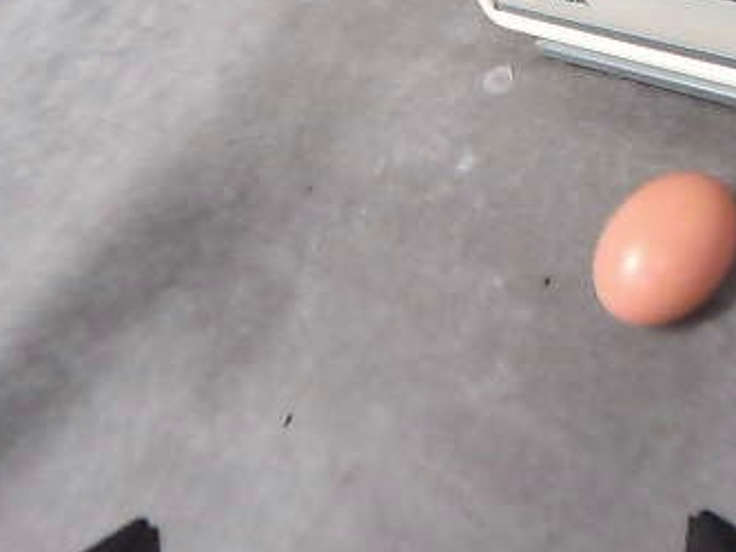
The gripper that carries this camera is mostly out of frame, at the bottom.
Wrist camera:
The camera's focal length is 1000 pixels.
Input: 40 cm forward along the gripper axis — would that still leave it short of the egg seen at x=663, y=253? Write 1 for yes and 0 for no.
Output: 0
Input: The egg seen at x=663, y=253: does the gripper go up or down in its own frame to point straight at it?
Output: down
